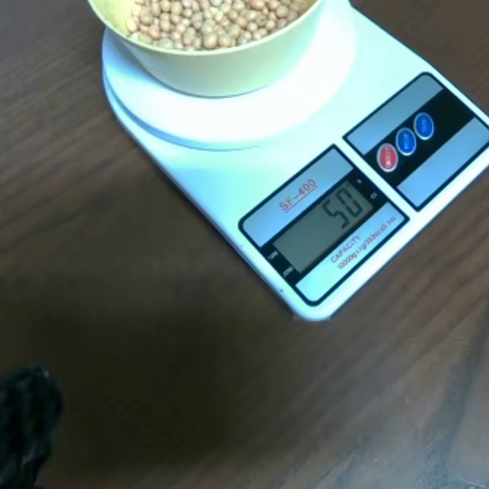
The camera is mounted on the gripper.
**To get the pale yellow-green round bowl seen at (221, 72) onto the display, is the required image direction down or up?
Options: down | up**
down

**Given a maximum jaw aperture of 4 centimeters, is the display too wide to be grasped between the jaws?
Options: No | Yes**
No

**Relative position in the image: is the scale seen at (321, 162) right or left of the pale yellow-green round bowl seen at (221, 72)?
Options: right | left**
right

**Should the display be moved right or left so that it lands in the horizontal middle of the photo?
Options: left | right**
left

**vertically in the picture, does the pale yellow-green round bowl seen at (221, 72) go down or up to reach the scale seen at (321, 162)?
Options: down | up**
down

